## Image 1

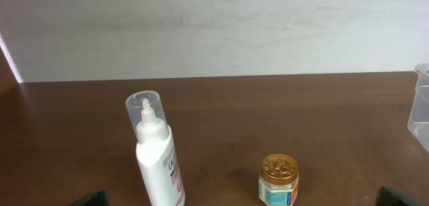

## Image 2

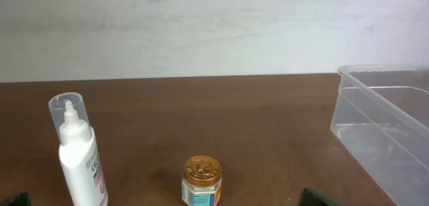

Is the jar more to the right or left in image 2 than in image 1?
Left
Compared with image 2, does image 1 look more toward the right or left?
Left
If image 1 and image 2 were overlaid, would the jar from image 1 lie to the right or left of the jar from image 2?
Right
